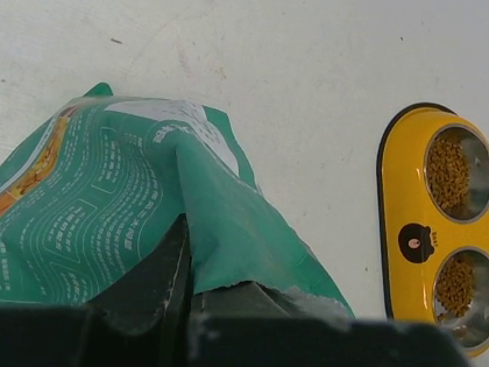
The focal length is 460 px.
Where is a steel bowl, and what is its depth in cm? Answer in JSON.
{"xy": [481, 183], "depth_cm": 65.8}
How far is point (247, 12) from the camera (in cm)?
56.5
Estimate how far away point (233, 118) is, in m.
0.545
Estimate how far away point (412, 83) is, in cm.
66.6
